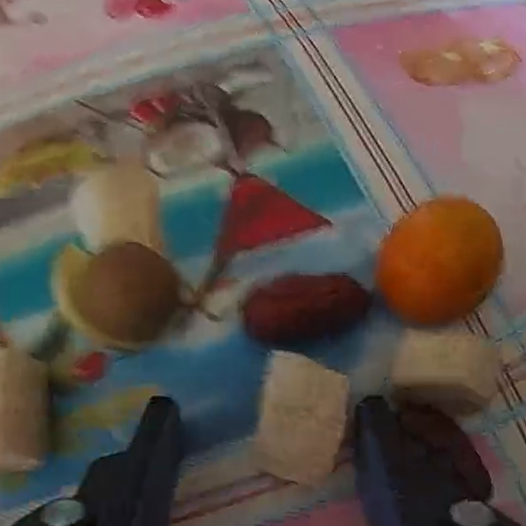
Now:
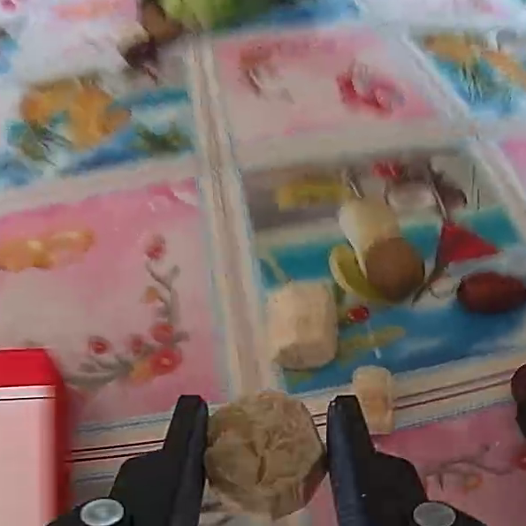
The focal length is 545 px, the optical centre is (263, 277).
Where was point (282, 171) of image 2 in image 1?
[7, 137]
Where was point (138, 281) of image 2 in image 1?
out of view
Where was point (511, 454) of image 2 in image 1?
out of view
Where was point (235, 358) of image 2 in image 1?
out of view
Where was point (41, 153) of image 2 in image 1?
out of view
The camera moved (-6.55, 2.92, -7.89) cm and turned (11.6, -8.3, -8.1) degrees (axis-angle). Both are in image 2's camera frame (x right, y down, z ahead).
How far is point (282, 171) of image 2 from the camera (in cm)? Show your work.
In image 1: (7, 137)
Lens distortion: too large to triangulate
Depth ~ 26.1 cm
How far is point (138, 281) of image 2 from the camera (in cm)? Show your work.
In image 1: out of view, so can't triangulate
Depth ~ 22.4 cm
